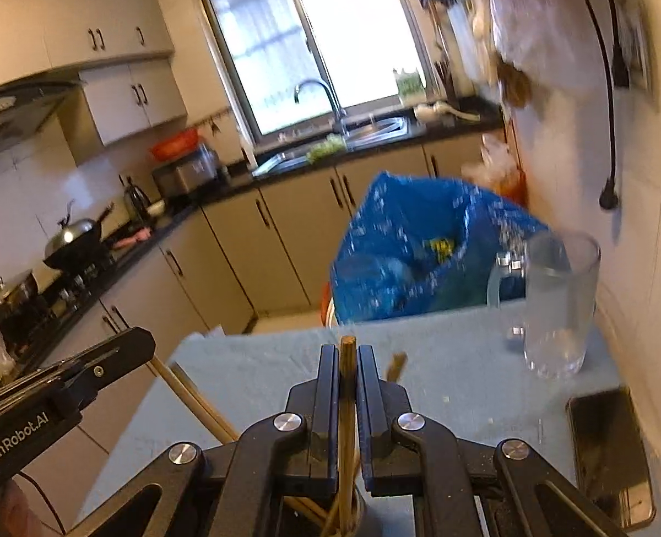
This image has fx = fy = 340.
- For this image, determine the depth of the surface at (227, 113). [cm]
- Approx. 184.3 cm
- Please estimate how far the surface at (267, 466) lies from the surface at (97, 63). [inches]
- Approx. 74.7 in
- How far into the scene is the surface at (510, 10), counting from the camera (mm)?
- Approx. 336 mm
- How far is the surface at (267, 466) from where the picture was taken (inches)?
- Approx. 2.5 in
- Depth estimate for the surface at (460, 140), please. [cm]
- Approx. 116.8 cm
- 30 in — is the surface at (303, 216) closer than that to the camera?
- No
